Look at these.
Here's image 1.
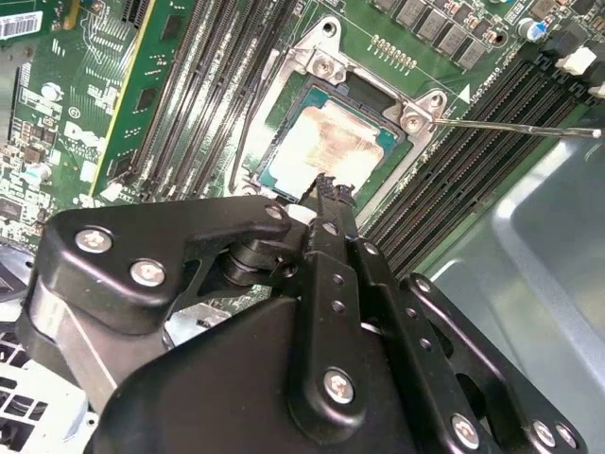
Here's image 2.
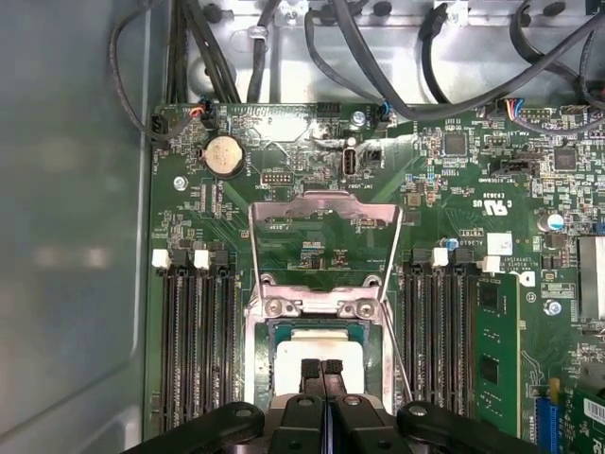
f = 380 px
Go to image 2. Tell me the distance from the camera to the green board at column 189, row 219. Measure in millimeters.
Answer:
199 mm
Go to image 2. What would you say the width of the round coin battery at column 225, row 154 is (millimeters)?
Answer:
24 mm
